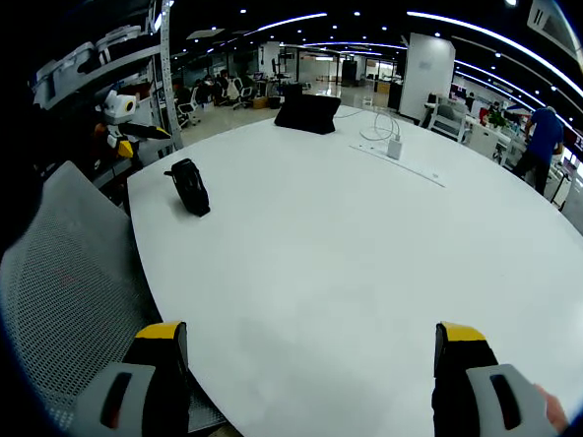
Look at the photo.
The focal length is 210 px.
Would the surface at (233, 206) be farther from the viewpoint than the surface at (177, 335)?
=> Yes
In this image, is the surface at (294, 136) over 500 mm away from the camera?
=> Yes
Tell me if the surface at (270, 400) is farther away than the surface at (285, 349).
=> No
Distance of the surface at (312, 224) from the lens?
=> I'd estimate 318 mm.
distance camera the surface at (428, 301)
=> Somewhere near 203 mm.
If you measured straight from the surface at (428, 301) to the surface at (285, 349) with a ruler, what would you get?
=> Somewhere around 181 mm.
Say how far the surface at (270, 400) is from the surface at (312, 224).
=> Somewhere around 245 mm.
